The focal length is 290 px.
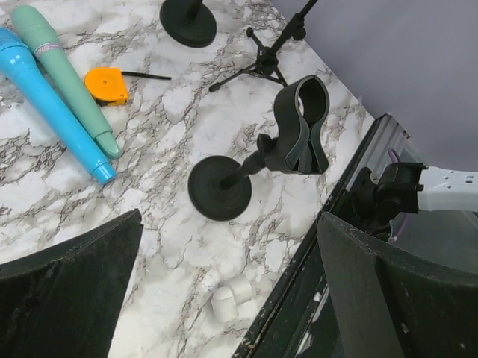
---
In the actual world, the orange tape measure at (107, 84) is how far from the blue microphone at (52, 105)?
I'd say 8.6 centimetres.

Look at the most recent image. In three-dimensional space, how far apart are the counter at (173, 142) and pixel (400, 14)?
Best guess: 54.4 centimetres.

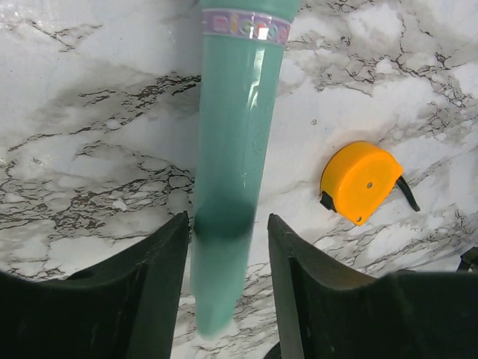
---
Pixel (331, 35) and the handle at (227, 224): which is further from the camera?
Pixel (331, 35) is more distant.

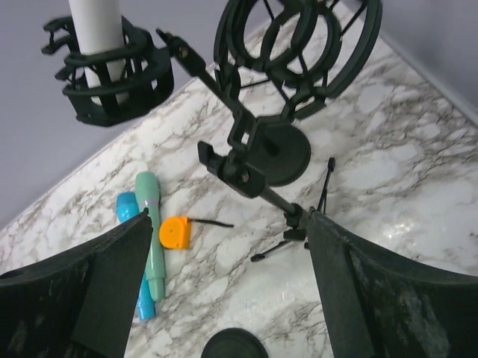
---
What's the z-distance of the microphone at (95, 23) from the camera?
Roughly 20.1 centimetres.

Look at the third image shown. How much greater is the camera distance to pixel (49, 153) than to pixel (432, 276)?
Pixel (49, 153) sits 59.6 centimetres further back.

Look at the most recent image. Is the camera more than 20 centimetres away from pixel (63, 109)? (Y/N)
Y.

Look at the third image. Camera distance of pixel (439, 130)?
39.9 centimetres or so.

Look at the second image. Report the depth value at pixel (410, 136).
Approximately 23.5 centimetres.

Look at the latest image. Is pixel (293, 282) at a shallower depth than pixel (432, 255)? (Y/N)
N.

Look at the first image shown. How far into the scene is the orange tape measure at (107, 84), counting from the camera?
Roughly 43.2 centimetres from the viewpoint.

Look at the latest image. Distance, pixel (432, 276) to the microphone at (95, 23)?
About 23.8 centimetres apart.

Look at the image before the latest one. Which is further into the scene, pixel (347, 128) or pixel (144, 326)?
That would be pixel (347, 128).

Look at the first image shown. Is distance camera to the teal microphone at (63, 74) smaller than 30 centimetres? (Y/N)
N.

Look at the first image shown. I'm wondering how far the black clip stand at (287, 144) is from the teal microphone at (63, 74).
Just about 32.7 centimetres.

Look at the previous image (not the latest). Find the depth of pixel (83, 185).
Maybe 15.3 centimetres.

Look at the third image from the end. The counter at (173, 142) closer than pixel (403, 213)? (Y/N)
Y.

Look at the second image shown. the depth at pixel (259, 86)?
Pixel (259, 86) sits about 11.4 centimetres away.

